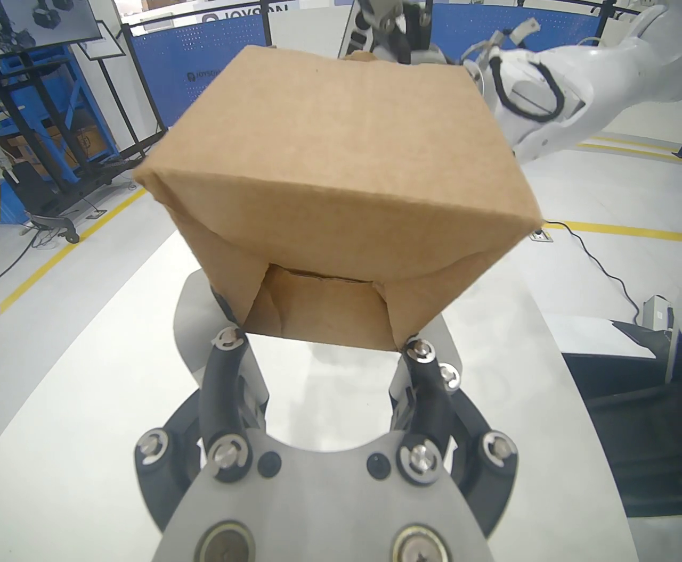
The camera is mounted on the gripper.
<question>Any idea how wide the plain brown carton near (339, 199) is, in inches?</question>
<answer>4.3in</answer>
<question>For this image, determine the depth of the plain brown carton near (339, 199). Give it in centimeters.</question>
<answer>4.9cm</answer>
